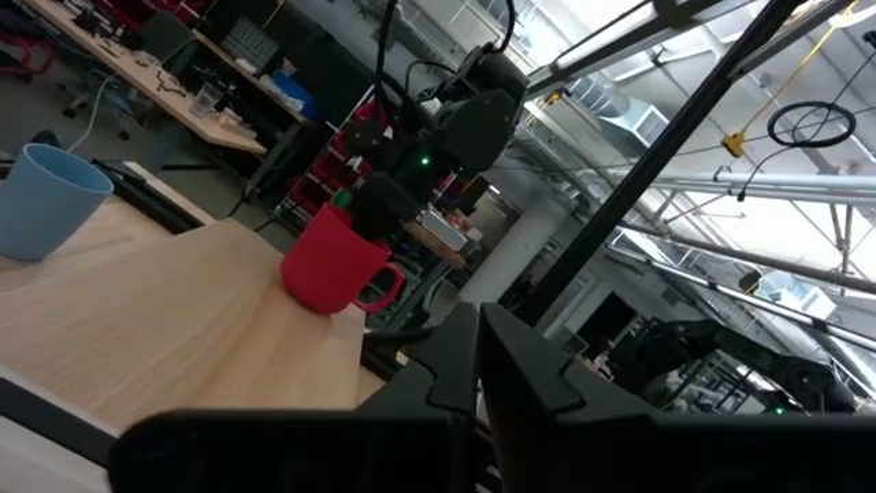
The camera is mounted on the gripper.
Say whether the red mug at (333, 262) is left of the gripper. yes
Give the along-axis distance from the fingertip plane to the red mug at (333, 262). The red mug at (333, 262): 300 millimeters.
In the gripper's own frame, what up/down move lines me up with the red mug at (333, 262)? Shift 101 millimeters down.
